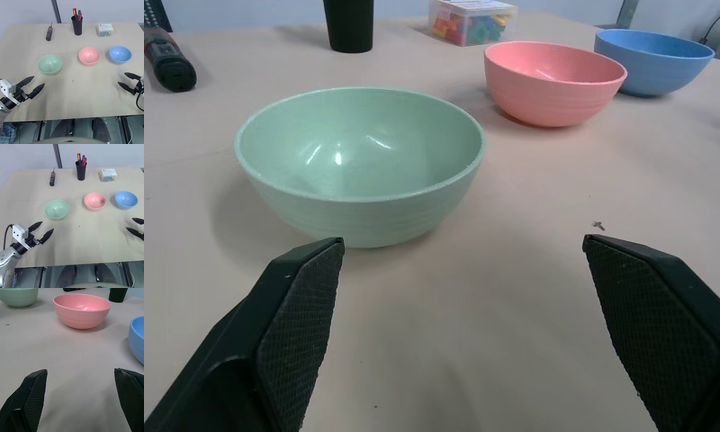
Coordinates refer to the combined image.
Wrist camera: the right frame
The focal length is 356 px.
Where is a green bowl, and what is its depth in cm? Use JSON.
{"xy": [360, 162], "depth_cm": 26.5}
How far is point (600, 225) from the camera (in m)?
0.241
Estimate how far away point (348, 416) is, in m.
0.138
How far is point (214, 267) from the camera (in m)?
0.192
